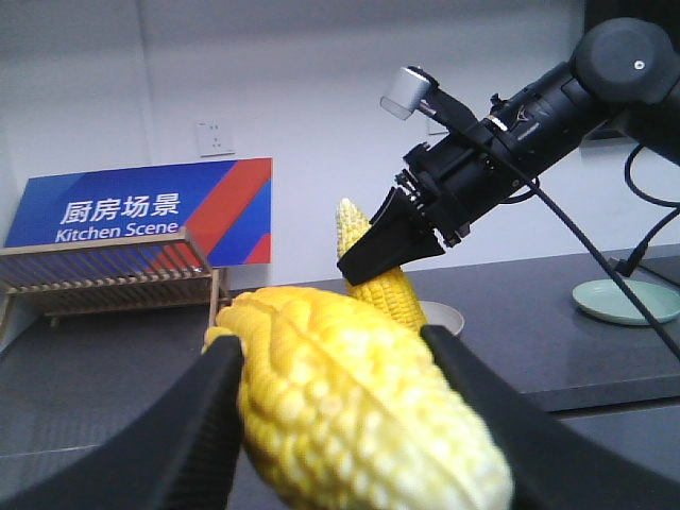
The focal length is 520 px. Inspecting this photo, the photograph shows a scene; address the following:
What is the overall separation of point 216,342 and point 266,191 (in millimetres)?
1194

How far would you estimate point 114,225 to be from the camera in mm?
1144

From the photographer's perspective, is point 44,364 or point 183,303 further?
point 183,303

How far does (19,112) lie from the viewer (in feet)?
4.26

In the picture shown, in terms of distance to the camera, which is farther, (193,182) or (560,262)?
(560,262)

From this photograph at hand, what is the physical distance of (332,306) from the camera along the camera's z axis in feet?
0.35

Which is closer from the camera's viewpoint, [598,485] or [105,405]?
[598,485]

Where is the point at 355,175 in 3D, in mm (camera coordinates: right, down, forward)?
(71, -146, 1250)

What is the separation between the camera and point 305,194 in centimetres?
132.7

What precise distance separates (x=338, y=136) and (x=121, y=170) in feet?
1.64

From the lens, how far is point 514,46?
128.2cm

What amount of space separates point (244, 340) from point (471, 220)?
0.30 metres

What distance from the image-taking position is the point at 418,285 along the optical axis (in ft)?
4.22

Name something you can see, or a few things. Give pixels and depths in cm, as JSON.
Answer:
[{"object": "wooden rack", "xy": [107, 276], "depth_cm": 112.3}]

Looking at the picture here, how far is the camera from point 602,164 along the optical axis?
1379 millimetres

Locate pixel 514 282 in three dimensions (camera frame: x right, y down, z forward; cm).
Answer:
(45.9, 11.0, 127.3)

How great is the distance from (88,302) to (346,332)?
1.06 metres

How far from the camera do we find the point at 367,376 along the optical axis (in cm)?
7.8
